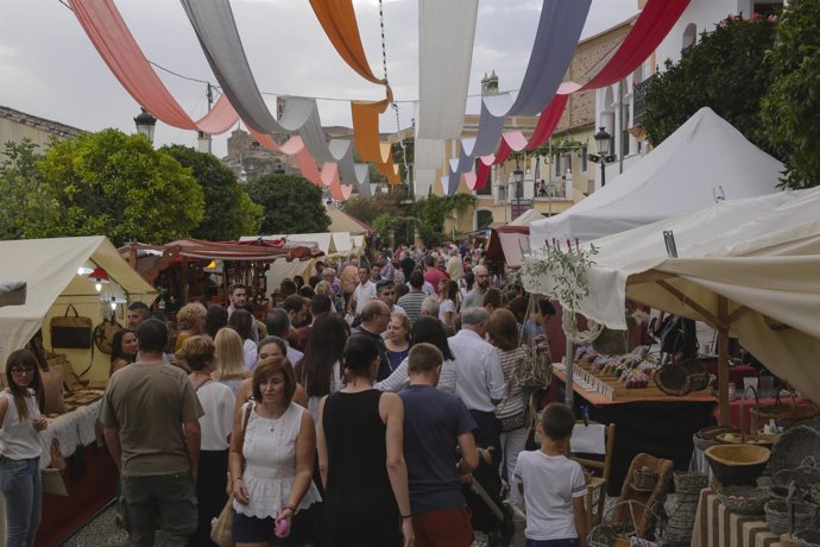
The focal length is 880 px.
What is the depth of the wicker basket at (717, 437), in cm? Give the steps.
Endpoints: (693, 444), (740, 432)
Physical size ≈ 29.3 cm
Size in the image = √((740 − 693)² + (444 − 432)²) = 49 px
Distance = focal length × physical size ÷ size in the image = 880 × 29.3 ÷ 49 = 526.2 cm
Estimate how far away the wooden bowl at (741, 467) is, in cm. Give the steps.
Endpoints: (705, 457), (770, 456)
Physical size ≈ 33.8 cm
Size in the image = √((770 − 705)² + (457 − 456)²) = 65 px
Distance = focal length × physical size ÷ size in the image = 880 × 33.8 ÷ 65 = 457.6 cm
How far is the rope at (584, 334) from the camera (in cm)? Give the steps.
Endpoints: (562, 314), (601, 333)
Physical size ≈ 35.4 cm
Size in the image = √((601 − 562)² + (333 − 314)²) = 43 px
Distance = focal length × physical size ÷ size in the image = 880 × 35.4 ÷ 43 = 724.5 cm
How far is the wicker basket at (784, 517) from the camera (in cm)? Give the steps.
Endpoints: (764, 508), (816, 511)
Physical size ≈ 22.8 cm
Size in the image = √((816 − 764)² + (511 − 508)²) = 52 px
Distance = focal length × physical size ÷ size in the image = 880 × 22.8 ÷ 52 = 385.8 cm
